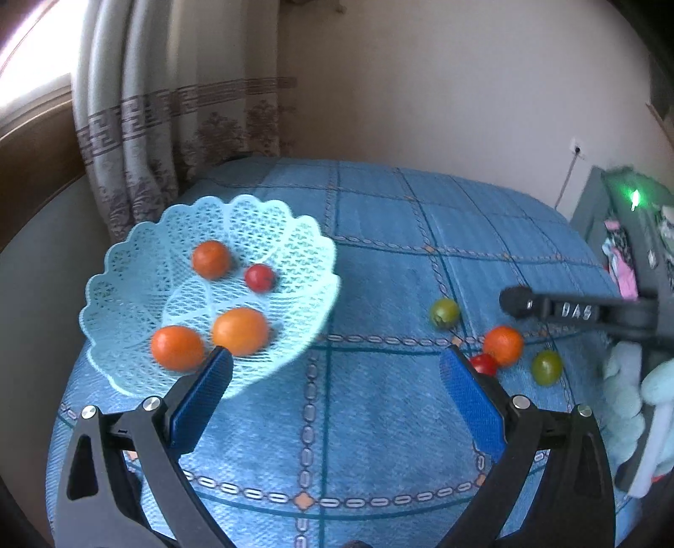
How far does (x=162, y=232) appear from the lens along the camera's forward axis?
0.743ft

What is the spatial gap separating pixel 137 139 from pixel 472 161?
1.271 meters

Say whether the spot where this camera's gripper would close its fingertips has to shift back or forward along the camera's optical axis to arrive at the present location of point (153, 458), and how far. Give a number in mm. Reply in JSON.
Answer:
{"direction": "back", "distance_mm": 90}

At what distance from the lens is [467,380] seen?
83mm

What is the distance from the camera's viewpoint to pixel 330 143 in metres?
1.043

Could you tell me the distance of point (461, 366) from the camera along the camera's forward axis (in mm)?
90

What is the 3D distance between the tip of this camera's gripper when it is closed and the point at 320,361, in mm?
69

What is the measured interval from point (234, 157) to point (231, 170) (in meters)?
0.116

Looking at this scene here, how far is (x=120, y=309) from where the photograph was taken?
170 millimetres

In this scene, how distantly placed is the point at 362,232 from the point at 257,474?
0.271 m

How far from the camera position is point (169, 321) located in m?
0.198

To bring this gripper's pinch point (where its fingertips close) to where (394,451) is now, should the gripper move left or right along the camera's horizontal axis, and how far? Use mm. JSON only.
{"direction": "right", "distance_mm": 40}

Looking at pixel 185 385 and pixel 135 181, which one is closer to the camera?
pixel 185 385

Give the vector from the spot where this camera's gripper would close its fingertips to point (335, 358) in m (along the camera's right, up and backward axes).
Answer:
(0.000, -0.028, -0.064)

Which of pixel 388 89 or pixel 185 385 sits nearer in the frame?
pixel 185 385

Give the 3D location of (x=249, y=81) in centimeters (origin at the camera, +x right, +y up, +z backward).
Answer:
(-22.8, 51.9, -51.8)

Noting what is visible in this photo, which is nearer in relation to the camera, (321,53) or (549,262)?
(549,262)

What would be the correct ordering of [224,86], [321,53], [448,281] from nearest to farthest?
[448,281], [224,86], [321,53]

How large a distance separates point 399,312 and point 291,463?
0.157 m

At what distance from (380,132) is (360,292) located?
3.301 feet

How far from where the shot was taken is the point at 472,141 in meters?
0.965

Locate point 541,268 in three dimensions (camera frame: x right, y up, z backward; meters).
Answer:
(0.307, 0.013, -0.298)

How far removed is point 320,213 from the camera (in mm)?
331

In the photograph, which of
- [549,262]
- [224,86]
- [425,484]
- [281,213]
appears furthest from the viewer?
[224,86]

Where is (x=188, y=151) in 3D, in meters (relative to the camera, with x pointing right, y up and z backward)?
(-0.249, 0.213, -0.351)

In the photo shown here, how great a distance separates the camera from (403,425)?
6.32 inches

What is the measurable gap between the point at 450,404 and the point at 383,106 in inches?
43.91
